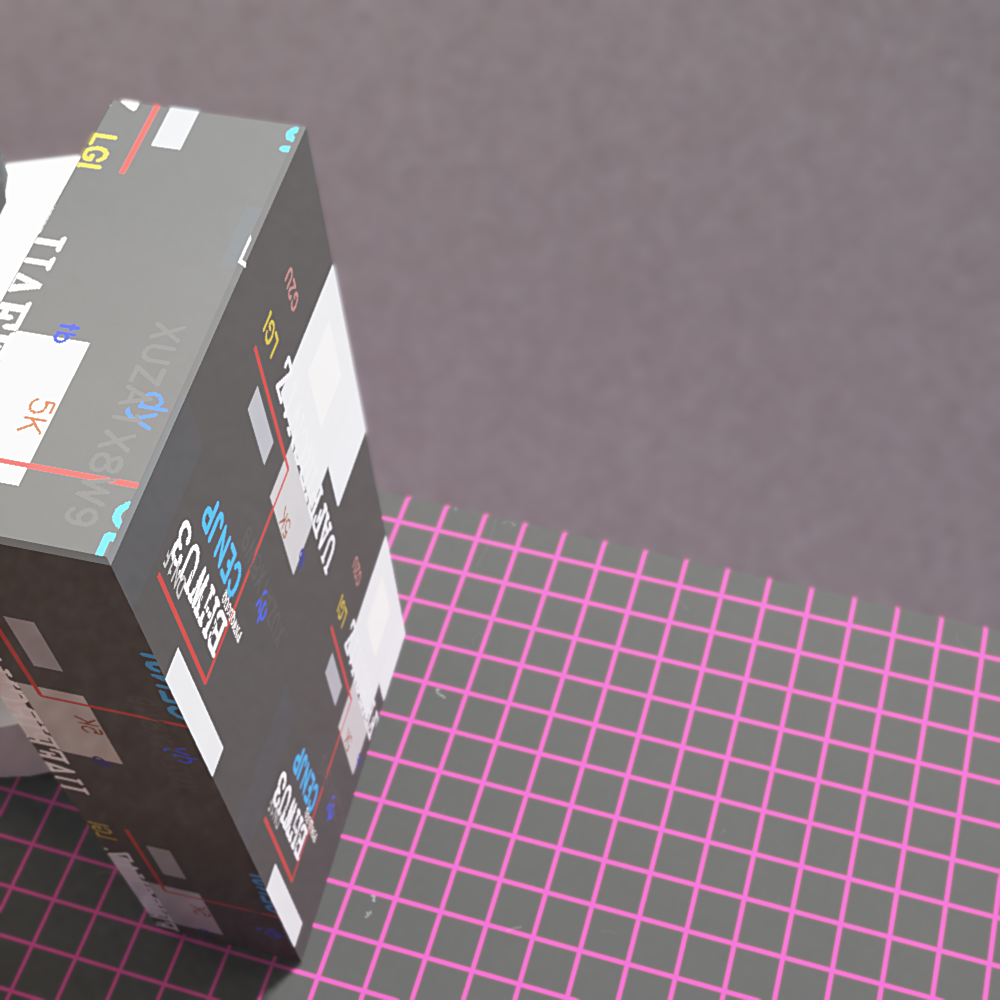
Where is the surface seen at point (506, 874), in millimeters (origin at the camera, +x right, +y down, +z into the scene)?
(2, 89, 371)

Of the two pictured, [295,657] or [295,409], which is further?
[295,657]

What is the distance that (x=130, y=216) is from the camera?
251 millimetres

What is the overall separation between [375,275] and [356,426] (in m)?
0.546

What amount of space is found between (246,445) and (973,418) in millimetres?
623

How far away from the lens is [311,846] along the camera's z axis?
351mm

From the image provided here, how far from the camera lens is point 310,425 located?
29.4 cm

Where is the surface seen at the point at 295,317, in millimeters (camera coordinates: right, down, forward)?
(-36, -32, 274)

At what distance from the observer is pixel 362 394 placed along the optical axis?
0.959 meters

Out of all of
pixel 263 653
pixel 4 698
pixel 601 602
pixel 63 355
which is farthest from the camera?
pixel 601 602

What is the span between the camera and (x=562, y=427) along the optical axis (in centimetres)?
92.6

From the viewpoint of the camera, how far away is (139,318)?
0.239 meters

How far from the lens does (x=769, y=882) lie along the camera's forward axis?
14.44 inches

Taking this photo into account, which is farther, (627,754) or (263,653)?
(627,754)

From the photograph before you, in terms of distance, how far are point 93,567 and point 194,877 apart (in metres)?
0.130

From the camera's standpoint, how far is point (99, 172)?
257 millimetres

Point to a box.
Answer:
(193,521)
